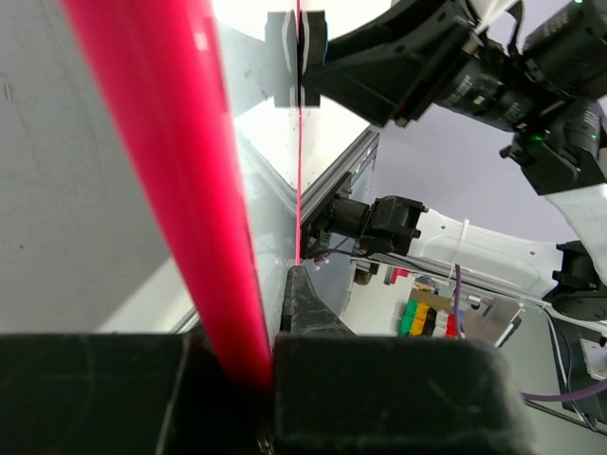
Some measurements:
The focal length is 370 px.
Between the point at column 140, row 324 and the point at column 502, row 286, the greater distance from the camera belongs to the point at column 502, row 286.
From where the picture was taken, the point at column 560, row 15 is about 0.270 m away.
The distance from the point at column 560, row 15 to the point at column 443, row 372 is 0.343 m.
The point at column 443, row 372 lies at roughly 0.033 m from the camera.
